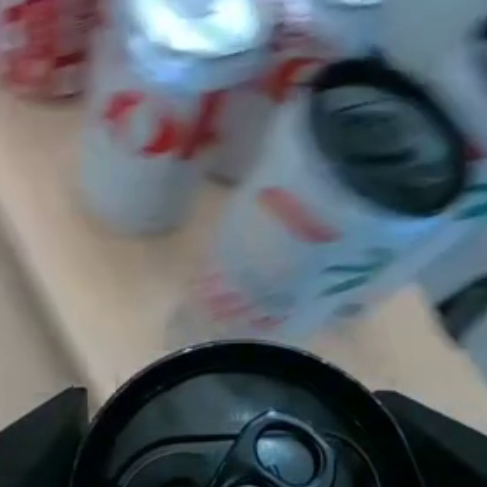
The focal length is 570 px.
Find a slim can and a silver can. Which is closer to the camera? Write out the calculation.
Slim can: at (330, 28), depth ≈ 23.9 cm
Silver can: at (352, 186), depth ≈ 15.2 cm
Compare the depths: 15.2 < 23.9
Closer: silver can
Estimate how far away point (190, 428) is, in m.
0.089
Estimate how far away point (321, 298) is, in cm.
19.2
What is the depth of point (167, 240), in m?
0.318
